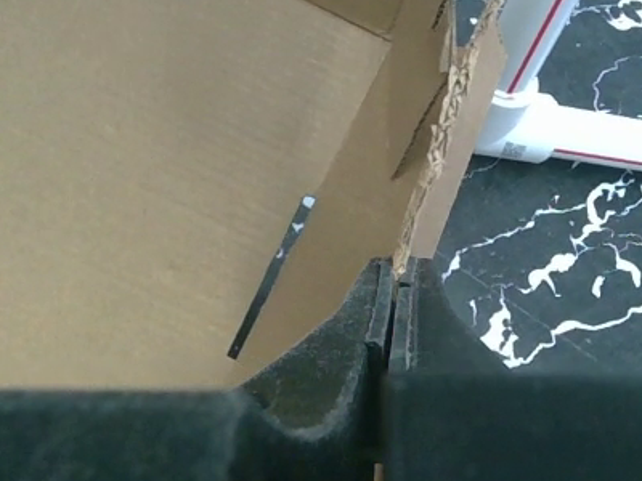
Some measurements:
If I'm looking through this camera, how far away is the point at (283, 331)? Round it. 22 centimetres.
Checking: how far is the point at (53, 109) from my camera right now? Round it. 25 centimetres.
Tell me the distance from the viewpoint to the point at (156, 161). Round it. 24 centimetres.
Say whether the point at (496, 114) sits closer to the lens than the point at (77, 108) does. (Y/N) N.
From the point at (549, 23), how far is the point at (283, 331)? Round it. 15 centimetres.
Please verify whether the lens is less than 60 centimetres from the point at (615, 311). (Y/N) Y.
